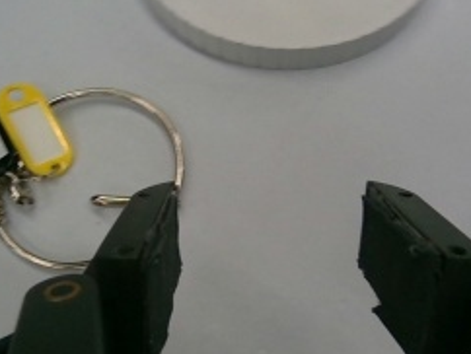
**1 cm of clearance, enough for the yellow tag?**
No

